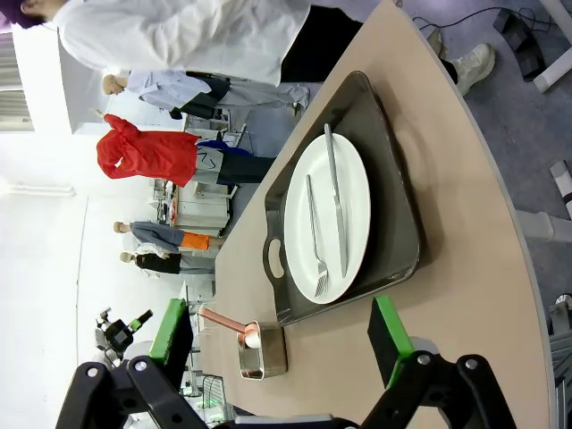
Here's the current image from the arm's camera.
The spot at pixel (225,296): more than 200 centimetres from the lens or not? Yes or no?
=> no
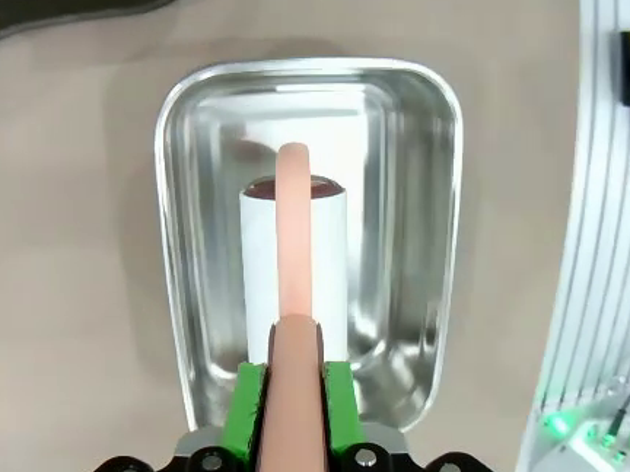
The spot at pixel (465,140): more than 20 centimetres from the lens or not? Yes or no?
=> yes
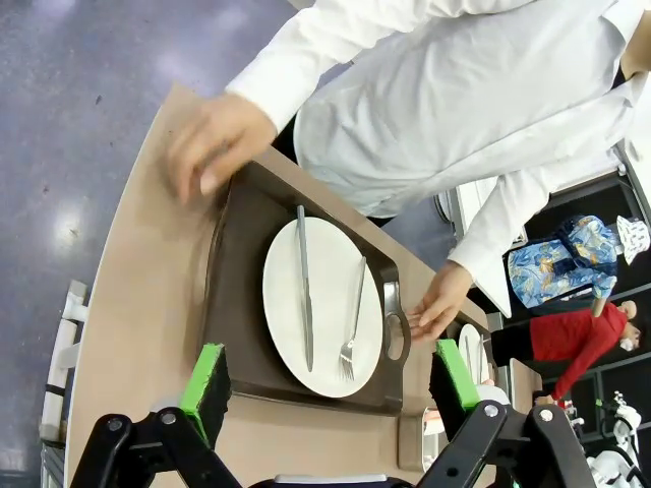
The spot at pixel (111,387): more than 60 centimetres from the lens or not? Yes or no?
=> no
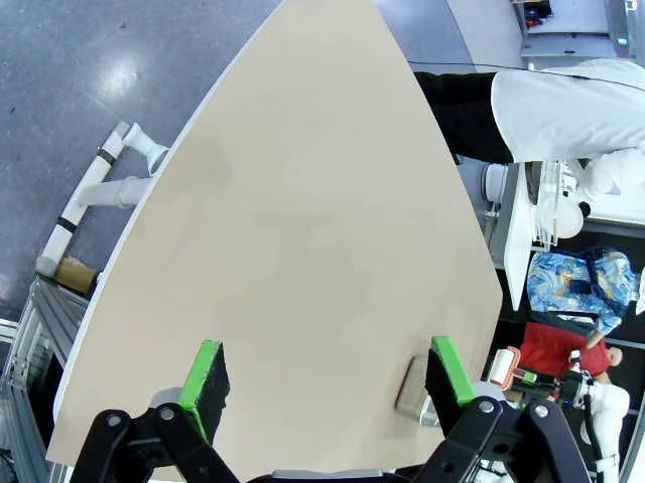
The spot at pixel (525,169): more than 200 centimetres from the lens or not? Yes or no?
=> no
